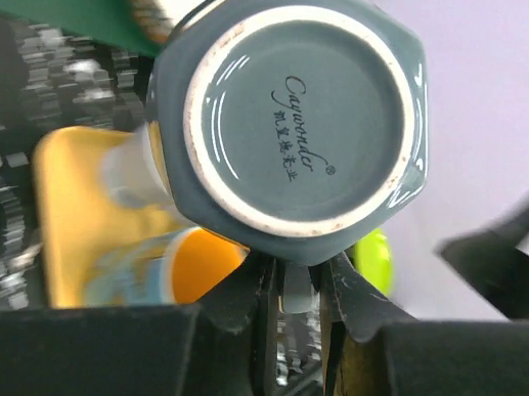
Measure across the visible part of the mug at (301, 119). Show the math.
Physical size ~ 6.1 cm
Edge pixels: (159, 56), (426, 174)
Apparent size = sqrt((426 - 159)**2 + (174 - 56)**2) = 292 px
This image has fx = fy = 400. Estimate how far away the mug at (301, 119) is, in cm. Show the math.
Distance from the camera = focal length * physical size / apparent size = 400 * 6.1 / 292 = 8.4 cm
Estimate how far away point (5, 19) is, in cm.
32.9
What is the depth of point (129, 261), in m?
0.30
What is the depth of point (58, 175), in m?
0.33
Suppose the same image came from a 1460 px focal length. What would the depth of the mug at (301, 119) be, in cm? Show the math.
Distance from the camera = focal length * physical size / apparent size = 1460 * 6.1 / 292 = 30.5 cm
